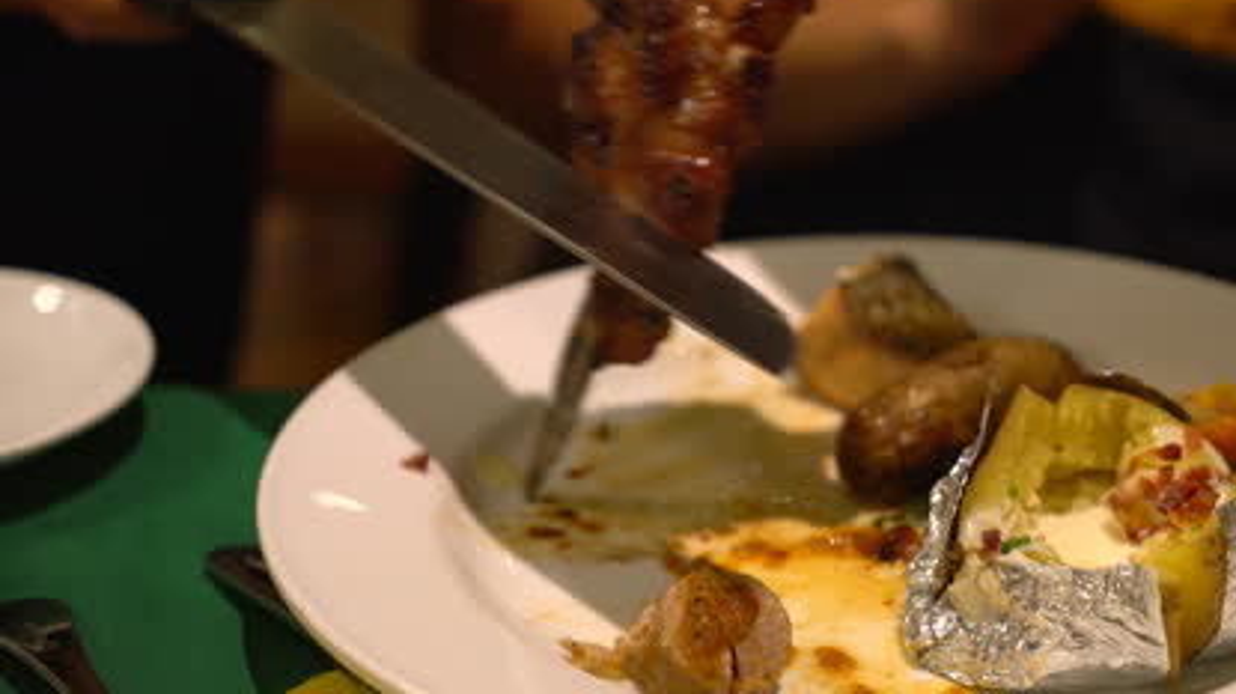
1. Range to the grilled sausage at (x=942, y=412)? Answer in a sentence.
The camera is separated from the grilled sausage at (x=942, y=412) by 63.9 centimeters.
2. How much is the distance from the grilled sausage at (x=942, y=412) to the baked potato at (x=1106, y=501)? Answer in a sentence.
Between the grilled sausage at (x=942, y=412) and the baked potato at (x=1106, y=501), the distance is 5.8 centimeters.
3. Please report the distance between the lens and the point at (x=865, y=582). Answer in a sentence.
The photo places the point at (x=865, y=582) at a depth of 60.7 centimeters.
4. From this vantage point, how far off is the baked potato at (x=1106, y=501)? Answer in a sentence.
The photo places the baked potato at (x=1106, y=501) at a depth of 59.6 centimeters.
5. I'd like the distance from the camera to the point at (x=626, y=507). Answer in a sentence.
The point at (x=626, y=507) appears at a camera distance of 64.7 centimeters.
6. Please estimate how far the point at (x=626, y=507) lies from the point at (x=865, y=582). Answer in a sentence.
Between the point at (x=626, y=507) and the point at (x=865, y=582), the distance is 7.2 centimeters.
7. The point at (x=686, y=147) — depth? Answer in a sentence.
The distance from the camera to the point at (x=686, y=147) is 60.8 centimeters.
